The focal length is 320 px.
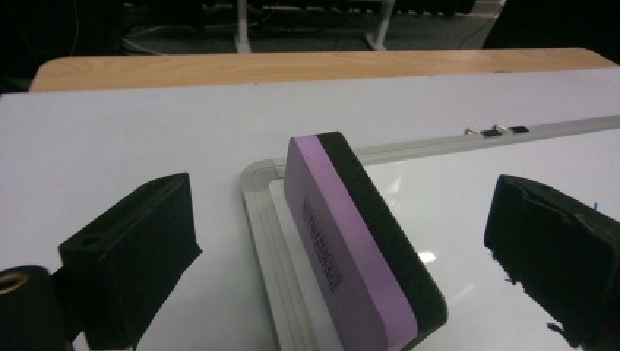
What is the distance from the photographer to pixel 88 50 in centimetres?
113.4

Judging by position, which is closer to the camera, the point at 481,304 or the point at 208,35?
the point at 481,304

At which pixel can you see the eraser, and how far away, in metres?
(358, 249), 0.127 metres

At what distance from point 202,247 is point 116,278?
127 millimetres

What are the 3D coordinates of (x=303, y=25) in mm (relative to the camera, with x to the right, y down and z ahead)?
(-41, -920, 1937)

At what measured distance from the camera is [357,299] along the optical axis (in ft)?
0.412

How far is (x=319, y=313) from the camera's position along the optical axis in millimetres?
158

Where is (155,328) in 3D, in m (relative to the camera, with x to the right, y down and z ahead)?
(-0.075, 0.074, 0.152)

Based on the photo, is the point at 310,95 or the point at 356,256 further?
the point at 310,95

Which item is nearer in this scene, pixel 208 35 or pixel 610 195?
pixel 610 195

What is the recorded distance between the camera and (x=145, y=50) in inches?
59.60

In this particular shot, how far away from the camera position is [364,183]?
151 mm

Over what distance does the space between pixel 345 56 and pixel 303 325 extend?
0.341 meters

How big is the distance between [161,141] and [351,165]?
0.155 metres

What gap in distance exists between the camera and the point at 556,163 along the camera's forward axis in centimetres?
26.4

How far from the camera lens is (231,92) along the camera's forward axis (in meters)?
0.288

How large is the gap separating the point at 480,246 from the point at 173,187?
7.38 inches

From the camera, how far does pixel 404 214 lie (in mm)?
206
